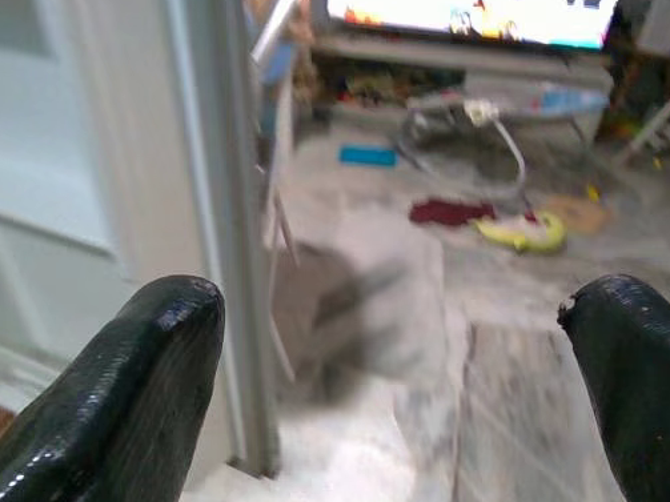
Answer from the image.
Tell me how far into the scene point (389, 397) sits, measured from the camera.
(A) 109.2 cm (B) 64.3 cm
(A) 109.2 cm
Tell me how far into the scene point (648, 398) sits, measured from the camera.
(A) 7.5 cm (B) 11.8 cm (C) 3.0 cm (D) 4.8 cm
(A) 7.5 cm
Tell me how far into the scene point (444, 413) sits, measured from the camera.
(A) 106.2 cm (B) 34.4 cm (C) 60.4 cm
(A) 106.2 cm
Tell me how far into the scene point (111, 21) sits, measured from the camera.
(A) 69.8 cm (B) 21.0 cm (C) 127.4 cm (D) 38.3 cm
(D) 38.3 cm
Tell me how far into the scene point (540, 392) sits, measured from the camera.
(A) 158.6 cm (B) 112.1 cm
(B) 112.1 cm
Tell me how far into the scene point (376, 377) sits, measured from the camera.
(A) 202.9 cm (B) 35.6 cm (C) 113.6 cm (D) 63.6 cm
(C) 113.6 cm
